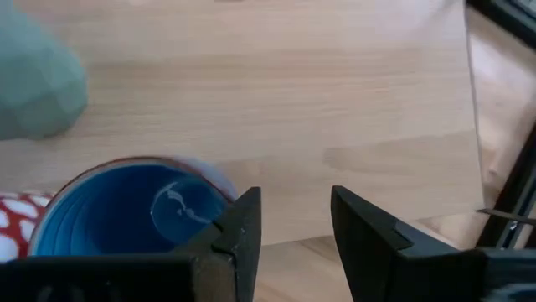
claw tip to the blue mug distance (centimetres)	12.5
